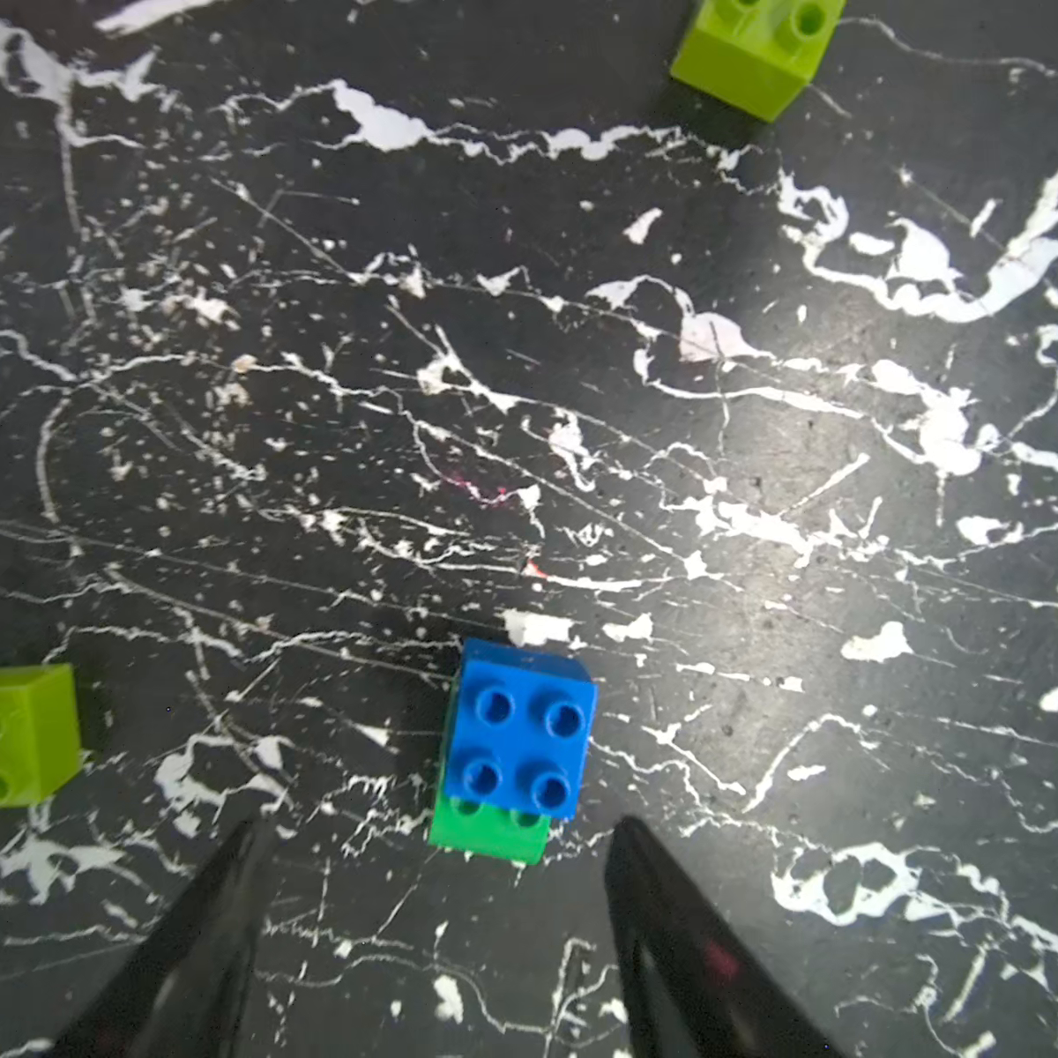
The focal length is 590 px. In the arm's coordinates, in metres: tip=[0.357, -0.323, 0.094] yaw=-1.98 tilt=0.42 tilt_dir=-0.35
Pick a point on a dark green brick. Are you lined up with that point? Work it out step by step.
Dark green brick: pixel (488, 828)
Spot straight below the gripper: (451, 739)
Error right in the picture: about 0.010 m
Error up in the picture: about -0.030 m
Picture right, in the arm's axes = (cos(yaw), sin(yaw)) = (cos(-1.98), sin(-1.98)) = (-0.398, -0.917)
Picture up, in the arm's axes = (-sin(yaw), cos(yaw)) = (0.917, -0.398)
Move = error right * picture right + error up * picture up = 0.010 * (-0.398, -0.917) + (-0.030) * (0.917, -0.398) = (-0.031, 0.003) m
Goal = tip + move = (0.357, -0.323) + (-0.031, 0.003) = (0.326, -0.320) m
Length of the move = sqrt((-0.031)^2 + 0.003^2) = 0.031 m
Lined up (within 0.02 m)? 0.031 >= 0.02, so no
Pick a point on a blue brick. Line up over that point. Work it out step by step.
Blue brick: pixel (521, 728)
Spot straight below the gripper: (451, 739)
Error right in the picture: about 0.017 m
Error up in the picture: about 0.003 m
Picture right, in the arm's axes = (cos(yaw), sin(yaw)) = (cos(-1.98), sin(-1.98)) = (-0.398, -0.917)
Picture up, in the arm's axes = (-sin(yaw), cos(yaw)) = (0.917, -0.398)
Move = error right * picture right + error up * picture up = 0.017 * (-0.398, -0.917) + 0.003 * (0.917, -0.398) = (-0.004, -0.017) m
Goal = tip + move = (0.357, -0.323) + (-0.004, -0.017) = (0.353, -0.340) m
Length of the move = sqrt((-0.004)^2 + (-0.017)^2) = 0.017 m
Lined up before the move (within 0.02 m)? 0.017 < 0.02, so yes
